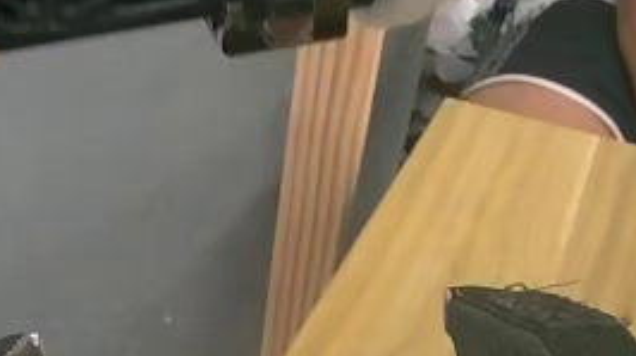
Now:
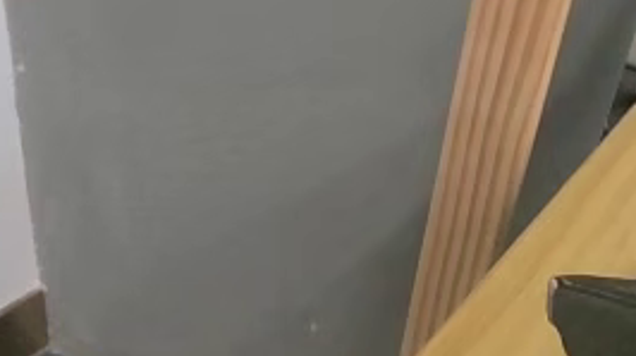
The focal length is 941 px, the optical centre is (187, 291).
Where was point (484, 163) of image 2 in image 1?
[324, 163]
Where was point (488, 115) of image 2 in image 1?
[325, 121]
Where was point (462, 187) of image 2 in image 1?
[307, 186]
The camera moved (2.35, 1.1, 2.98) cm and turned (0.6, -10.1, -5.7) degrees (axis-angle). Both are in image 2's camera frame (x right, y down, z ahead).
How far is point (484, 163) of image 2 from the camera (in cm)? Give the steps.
Same point in image 1: (324, 163)
Lens distortion: small
Corrected for the turn = (324, 163) rotated by (-0.6, 10.1, 5.7) degrees = (511, 191)
Shift in y = 191 - 163 = 28 px
Pixels from centre = 191 - 291 = -100 px
Depth = (focal length * move down - pixels from centre * move ahead) / shift = (941 * 1.1 - (-100) * 2.98) / 28 = (1035.1 - (-298)) / 28 = 1333.1 / 28 = 47.6 cm
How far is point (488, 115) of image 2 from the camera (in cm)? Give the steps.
Same point in image 1: (325, 121)
Lens distortion: small
Corrected for the turn = (325, 121) rotated by (-0.6, 10.1, 5.7) degrees = (517, 147)
Shift in y = 147 - 115 = 32 px
Pixels from centre = 147 - 291 = -144 px
Depth = (focal length * move down - pixels from centre * move ahead) / shift = (941 * 1.1 - (-144) * 2.98) / 32 = (1035.1 - (-429.12)) / 32 = 1464.22 / 32 = 45.8 cm
